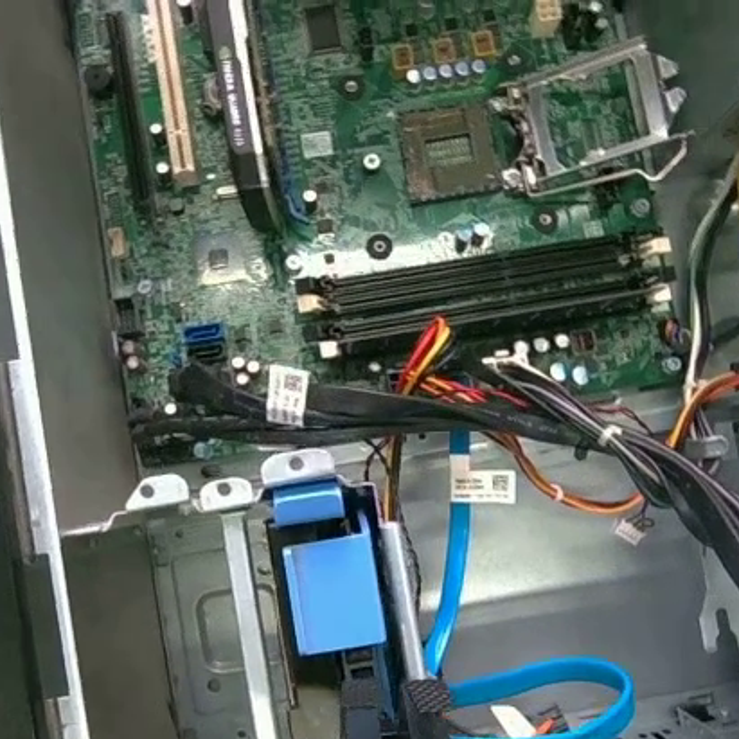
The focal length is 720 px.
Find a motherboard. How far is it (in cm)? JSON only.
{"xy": [326, 175], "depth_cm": 31.9}
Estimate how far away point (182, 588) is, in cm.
32.2
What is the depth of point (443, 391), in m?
0.266
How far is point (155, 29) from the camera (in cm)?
31.0
